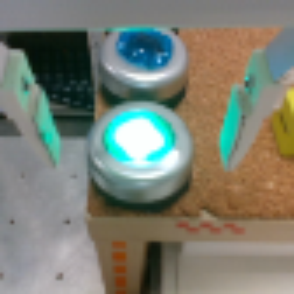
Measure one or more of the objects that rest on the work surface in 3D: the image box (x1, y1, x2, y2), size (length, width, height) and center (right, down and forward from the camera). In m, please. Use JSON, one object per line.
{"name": "round silver push light", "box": [88, 102, 192, 210], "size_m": [0.064, 0.063, 0.040], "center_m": [-0.005, 0.008, 0.240]}

